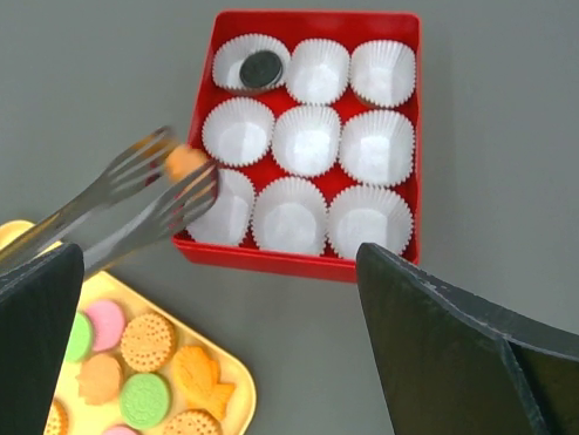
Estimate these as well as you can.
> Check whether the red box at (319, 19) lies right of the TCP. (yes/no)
Yes
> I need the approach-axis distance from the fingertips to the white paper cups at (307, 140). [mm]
251 mm.
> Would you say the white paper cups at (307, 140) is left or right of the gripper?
For the white paper cups at (307, 140), it's right.
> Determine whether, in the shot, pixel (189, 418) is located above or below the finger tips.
In the shot, pixel (189, 418) is below the finger tips.
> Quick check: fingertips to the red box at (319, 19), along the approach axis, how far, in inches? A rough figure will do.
Around 14 in forward.
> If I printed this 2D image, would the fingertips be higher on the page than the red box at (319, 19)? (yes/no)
No.
